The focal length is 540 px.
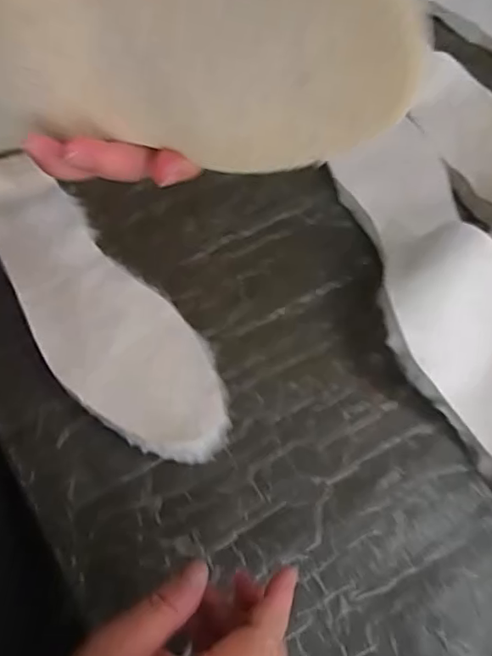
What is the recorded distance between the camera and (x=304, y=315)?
1.396ft

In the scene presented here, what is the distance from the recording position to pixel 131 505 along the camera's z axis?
0.351m

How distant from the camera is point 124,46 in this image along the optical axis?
218mm

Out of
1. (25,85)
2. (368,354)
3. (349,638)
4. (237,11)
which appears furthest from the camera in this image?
(368,354)

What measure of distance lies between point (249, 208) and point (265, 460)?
0.727ft

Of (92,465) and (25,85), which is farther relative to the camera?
(92,465)

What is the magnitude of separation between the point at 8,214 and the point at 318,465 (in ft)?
1.000

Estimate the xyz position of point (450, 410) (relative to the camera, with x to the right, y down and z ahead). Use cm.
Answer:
(14.2, 5.8, 37.1)

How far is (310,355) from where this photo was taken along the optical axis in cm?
41.1

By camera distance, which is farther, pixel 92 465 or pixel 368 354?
pixel 368 354

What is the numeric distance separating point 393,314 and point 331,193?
158 mm

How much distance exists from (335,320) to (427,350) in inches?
3.18

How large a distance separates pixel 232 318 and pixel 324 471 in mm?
137

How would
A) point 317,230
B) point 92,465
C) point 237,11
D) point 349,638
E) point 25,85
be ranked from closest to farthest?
point 237,11
point 25,85
point 349,638
point 92,465
point 317,230

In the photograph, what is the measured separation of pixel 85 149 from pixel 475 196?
1.157ft

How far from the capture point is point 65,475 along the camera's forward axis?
35.8cm

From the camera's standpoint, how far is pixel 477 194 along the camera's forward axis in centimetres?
46.9

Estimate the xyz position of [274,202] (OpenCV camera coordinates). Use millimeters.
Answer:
(26, -108, 480)

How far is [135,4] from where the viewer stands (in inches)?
8.07

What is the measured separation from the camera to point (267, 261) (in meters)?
0.454

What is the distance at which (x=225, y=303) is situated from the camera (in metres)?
0.433

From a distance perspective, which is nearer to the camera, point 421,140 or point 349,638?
point 349,638

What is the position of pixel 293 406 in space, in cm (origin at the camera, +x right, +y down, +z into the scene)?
(3.5, 5.8, 39.2)
